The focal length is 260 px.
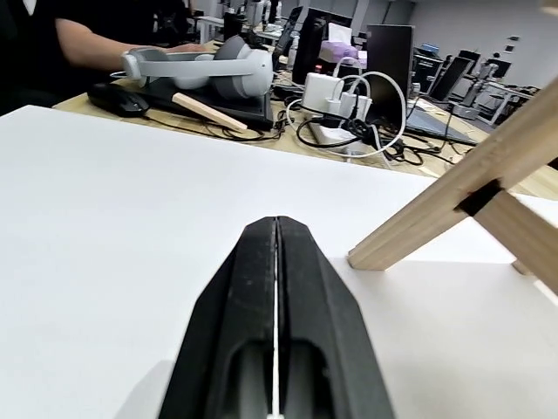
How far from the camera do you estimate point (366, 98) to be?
552 millimetres

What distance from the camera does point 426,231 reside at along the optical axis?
204 mm

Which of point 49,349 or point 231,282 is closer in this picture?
point 231,282

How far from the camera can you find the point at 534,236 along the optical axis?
5.54 inches

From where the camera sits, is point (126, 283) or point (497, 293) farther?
point (497, 293)

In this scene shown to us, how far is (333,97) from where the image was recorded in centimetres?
55.3

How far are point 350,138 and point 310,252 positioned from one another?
49.7 centimetres

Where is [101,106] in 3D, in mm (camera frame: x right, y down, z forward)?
(-310, -194, 469)

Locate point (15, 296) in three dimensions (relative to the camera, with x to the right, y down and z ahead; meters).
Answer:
(-0.173, 0.053, 0.173)

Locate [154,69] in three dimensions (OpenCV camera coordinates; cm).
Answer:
(-23.7, -28.4, 51.4)

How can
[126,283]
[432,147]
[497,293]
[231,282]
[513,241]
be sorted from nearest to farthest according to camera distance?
[231,282], [513,241], [126,283], [497,293], [432,147]

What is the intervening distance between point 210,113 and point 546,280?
49.0cm

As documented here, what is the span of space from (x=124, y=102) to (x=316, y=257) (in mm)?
505

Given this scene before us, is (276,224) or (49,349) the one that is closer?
(276,224)

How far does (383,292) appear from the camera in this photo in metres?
0.239

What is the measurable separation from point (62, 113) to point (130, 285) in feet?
1.224

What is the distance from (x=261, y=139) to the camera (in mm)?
496

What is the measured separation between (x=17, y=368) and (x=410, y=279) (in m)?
0.298

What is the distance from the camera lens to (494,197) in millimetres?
162

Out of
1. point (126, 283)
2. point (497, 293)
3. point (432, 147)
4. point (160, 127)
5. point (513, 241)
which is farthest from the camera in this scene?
point (432, 147)

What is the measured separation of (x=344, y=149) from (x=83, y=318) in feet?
1.522

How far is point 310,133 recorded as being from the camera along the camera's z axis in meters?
0.584

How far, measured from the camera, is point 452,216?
0.610 feet
